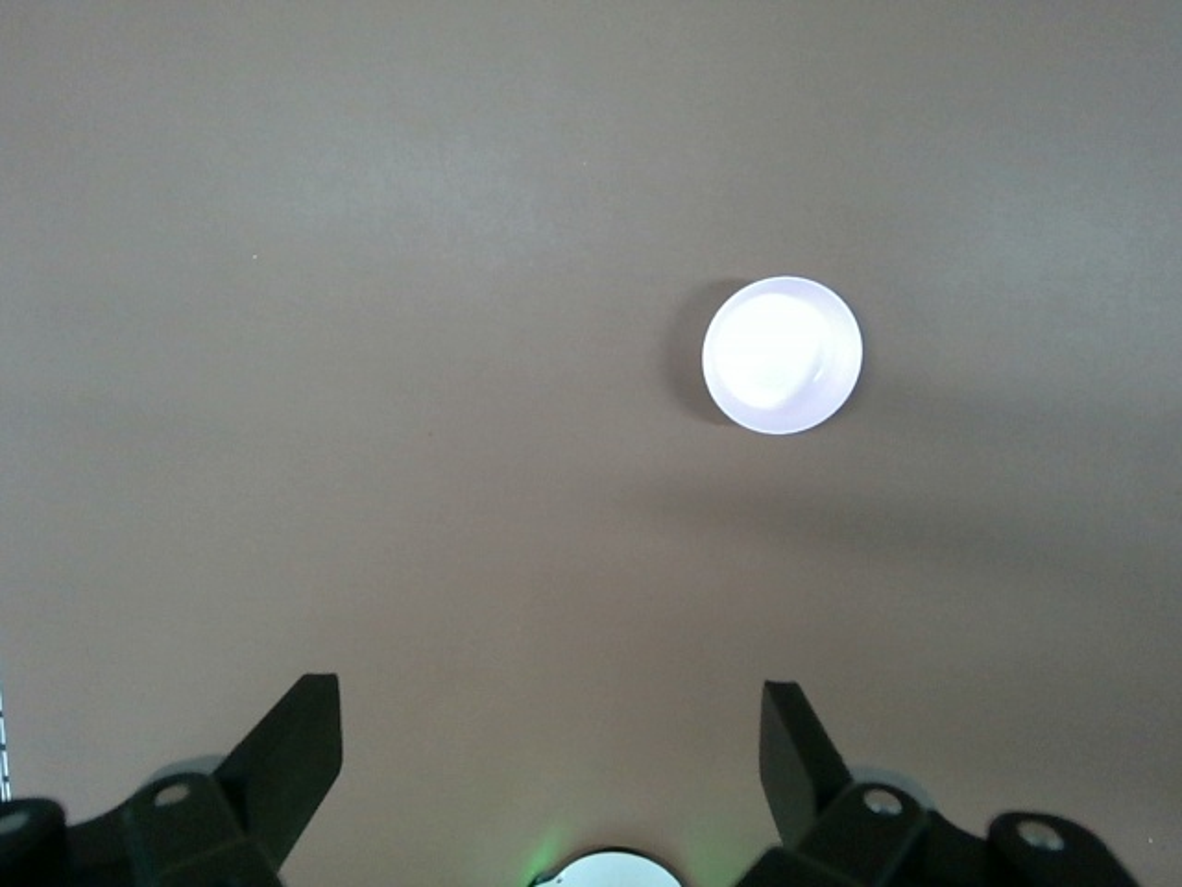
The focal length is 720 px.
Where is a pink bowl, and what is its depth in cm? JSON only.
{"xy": [782, 355], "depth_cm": 58.5}
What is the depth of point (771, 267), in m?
0.574
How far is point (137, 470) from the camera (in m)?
0.656
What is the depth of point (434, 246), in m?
0.589
